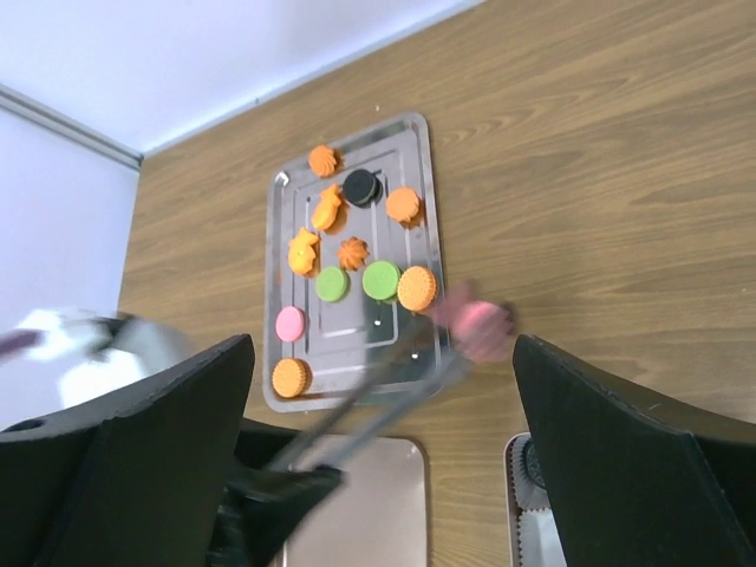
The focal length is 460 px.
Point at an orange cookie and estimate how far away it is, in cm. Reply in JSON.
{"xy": [403, 203], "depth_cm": 53.4}
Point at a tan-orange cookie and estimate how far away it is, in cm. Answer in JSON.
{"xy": [418, 286], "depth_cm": 49.4}
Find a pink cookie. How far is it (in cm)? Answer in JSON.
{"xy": [289, 321], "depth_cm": 59.5}
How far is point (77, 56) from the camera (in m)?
0.693
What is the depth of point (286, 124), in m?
0.708
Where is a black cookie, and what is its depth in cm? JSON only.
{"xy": [360, 186], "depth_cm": 57.8}
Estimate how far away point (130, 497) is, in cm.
7.0
